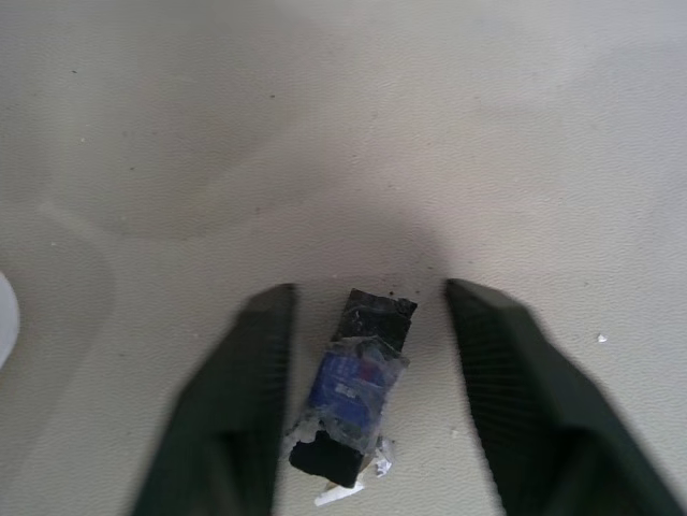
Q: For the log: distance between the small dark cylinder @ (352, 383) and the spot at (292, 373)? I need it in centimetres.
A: As the crow flies, the small dark cylinder @ (352, 383) to the spot at (292, 373) is 1.9 centimetres.
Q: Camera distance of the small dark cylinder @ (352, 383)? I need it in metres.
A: From the lens, the small dark cylinder @ (352, 383) is about 0.091 metres away.
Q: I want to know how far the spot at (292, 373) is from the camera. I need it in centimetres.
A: Seen from the camera, the spot at (292, 373) lies at a depth of 10.4 centimetres.
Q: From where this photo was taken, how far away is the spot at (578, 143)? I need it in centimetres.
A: The camera is separated from the spot at (578, 143) by 11.7 centimetres.
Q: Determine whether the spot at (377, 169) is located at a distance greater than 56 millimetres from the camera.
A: Yep
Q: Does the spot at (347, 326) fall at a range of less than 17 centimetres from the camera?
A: Yep
